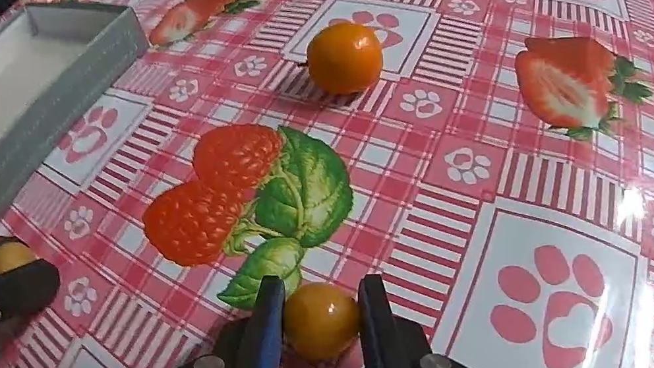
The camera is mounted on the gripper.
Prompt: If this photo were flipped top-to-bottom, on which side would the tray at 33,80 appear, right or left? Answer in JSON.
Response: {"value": "left"}

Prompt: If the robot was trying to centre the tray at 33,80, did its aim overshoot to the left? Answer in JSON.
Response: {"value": "no"}

